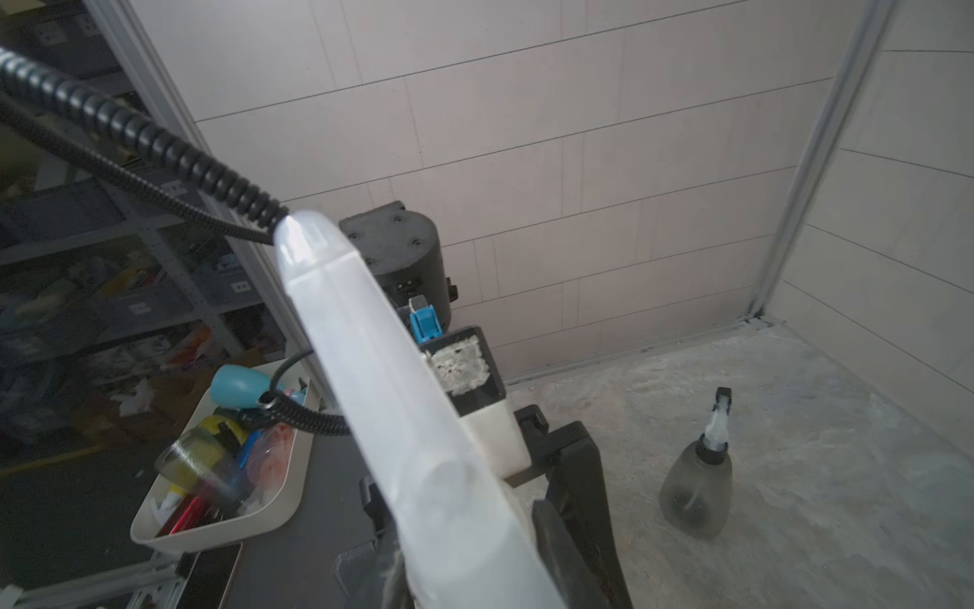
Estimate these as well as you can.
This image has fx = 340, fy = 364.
Prompt: does the gripper need to shift left to line up with the whitish nozzle at (715, 432)
Response: no

Prompt: Would the whitish nozzle at (715, 432) remain out ahead of the end effector after it moves 62 cm forward?
Response: no

